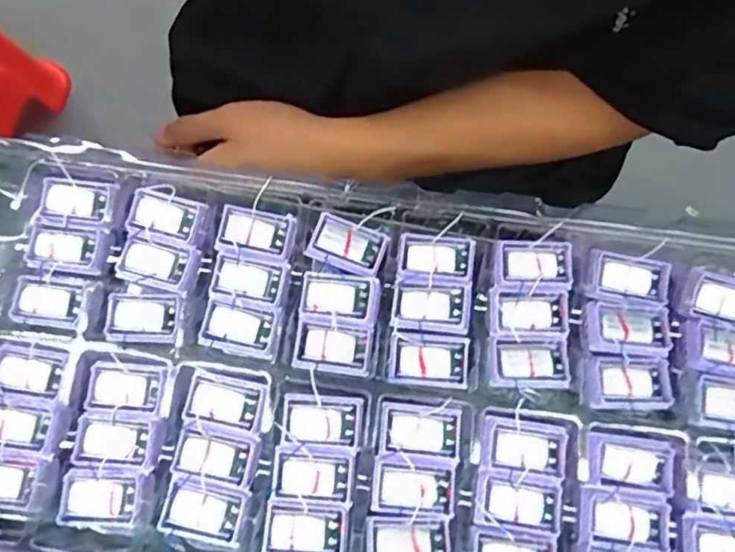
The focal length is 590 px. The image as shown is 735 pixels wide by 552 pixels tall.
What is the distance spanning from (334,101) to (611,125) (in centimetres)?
17.7

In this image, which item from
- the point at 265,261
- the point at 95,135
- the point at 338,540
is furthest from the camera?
the point at 95,135

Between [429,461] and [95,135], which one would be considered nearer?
[429,461]

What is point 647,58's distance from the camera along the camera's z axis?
292 millimetres

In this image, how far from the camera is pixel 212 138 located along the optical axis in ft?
1.29

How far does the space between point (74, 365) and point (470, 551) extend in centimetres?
18.2

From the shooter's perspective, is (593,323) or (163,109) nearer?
(593,323)

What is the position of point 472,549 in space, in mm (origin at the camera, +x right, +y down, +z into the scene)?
(41, 107, 242)

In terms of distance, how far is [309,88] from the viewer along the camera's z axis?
15.49 inches

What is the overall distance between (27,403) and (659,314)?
27.6 cm

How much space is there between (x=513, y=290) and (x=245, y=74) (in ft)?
0.87

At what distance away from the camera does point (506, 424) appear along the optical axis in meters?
0.25

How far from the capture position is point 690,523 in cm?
24.8

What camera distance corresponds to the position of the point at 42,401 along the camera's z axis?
0.830ft

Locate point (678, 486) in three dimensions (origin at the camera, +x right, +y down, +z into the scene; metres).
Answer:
(0.124, 0.084, 0.247)

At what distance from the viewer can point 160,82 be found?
4.030 feet

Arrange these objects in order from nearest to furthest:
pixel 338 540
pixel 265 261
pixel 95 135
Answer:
pixel 338 540
pixel 265 261
pixel 95 135

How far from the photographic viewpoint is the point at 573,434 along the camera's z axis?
0.25 meters

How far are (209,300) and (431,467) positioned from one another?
0.12 metres

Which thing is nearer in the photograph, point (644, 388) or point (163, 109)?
point (644, 388)

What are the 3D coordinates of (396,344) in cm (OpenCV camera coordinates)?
(1.2, 2.9, 25.9)

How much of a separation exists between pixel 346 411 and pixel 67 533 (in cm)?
12.3

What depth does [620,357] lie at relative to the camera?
258 mm
